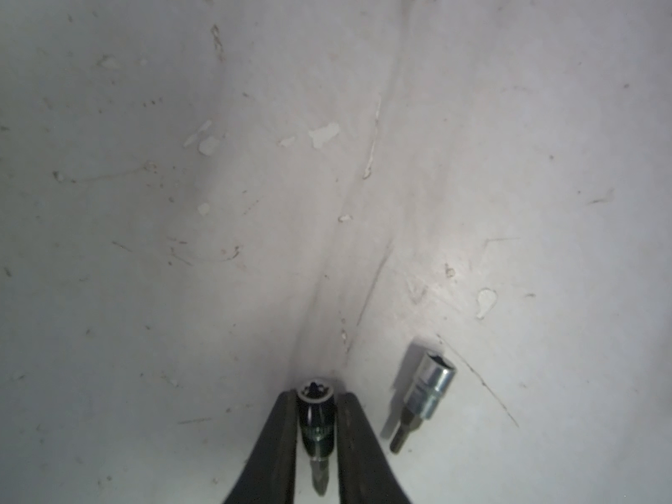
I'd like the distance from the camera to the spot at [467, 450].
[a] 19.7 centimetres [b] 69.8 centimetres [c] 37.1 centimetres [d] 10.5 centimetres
d
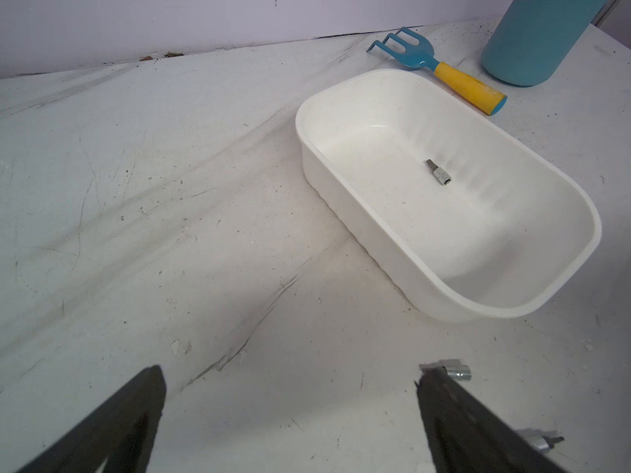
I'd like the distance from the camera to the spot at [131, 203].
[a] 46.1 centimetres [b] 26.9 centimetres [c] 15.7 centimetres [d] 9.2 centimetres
b
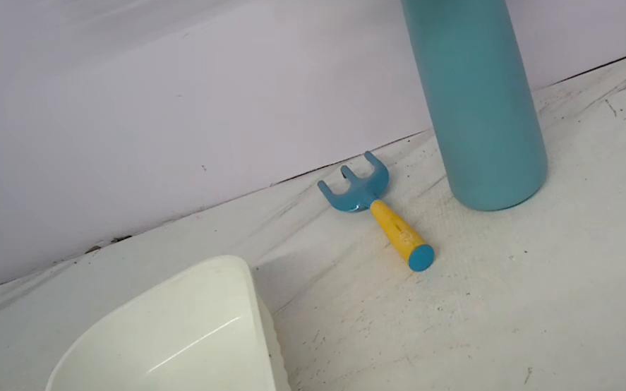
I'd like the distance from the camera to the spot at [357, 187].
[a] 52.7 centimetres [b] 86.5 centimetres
a
